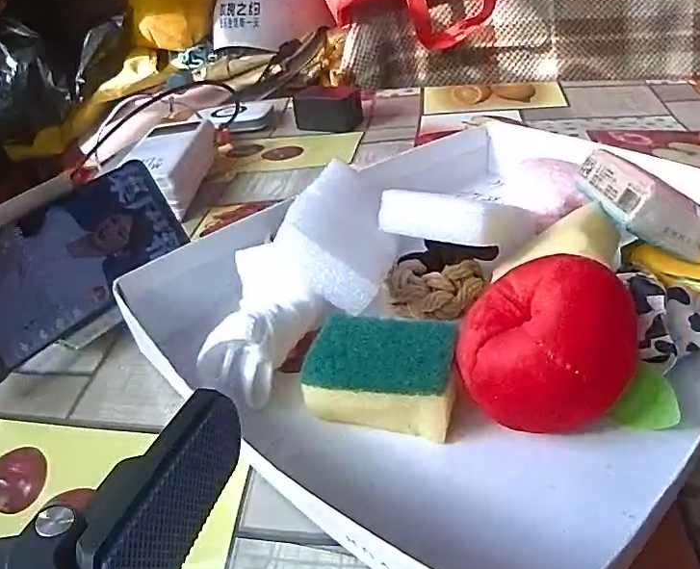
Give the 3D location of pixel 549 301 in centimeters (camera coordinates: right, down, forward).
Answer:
(6.8, 0.6, 19.6)

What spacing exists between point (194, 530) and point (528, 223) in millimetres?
244

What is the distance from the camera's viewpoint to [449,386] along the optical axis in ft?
0.715

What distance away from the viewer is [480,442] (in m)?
0.220

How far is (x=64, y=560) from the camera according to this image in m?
0.069

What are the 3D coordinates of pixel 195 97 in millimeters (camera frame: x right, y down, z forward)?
(-247, -279, 866)

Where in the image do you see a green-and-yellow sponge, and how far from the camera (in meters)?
(379, 377), 0.220 meters

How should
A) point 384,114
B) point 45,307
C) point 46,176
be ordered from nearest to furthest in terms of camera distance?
point 45,307 → point 384,114 → point 46,176

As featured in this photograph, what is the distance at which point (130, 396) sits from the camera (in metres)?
0.275

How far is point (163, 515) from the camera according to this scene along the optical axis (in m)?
0.086

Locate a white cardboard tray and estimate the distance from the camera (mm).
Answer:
(492, 533), 185 mm

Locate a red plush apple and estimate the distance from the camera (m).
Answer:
(549, 347), 0.188 m

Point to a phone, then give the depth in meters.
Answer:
[55, 269], 0.313 meters

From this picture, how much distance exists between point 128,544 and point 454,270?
22.7 cm

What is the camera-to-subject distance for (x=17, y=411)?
272 millimetres

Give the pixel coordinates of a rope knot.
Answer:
[434,284]

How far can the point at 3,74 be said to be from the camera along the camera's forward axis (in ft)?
2.848

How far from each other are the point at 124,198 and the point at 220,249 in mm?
84

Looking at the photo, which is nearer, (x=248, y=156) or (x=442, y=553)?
(x=442, y=553)

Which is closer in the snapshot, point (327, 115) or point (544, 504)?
point (544, 504)

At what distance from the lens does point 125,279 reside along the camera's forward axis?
289mm

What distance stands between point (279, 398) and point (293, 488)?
8.7 cm

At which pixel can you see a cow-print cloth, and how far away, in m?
(671, 321), 0.217 m
